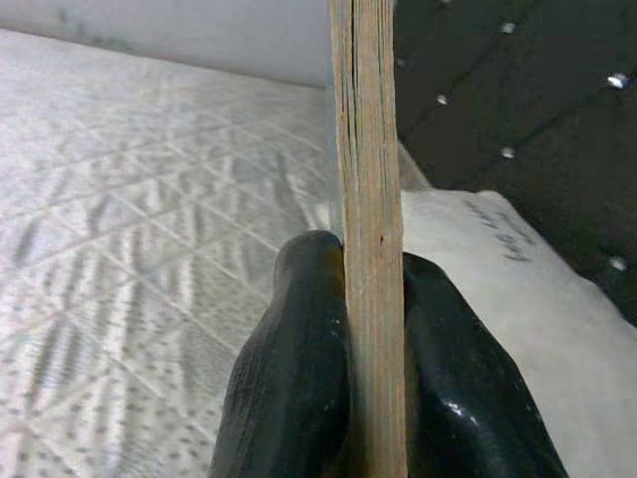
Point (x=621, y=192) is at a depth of 58 cm.
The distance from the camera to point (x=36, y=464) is 40 cm.
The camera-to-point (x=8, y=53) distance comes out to 102 cm.
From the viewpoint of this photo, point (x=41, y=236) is 61 cm away.
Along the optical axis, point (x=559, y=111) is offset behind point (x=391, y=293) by 62 cm.
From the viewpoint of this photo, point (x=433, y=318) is 7 cm away.
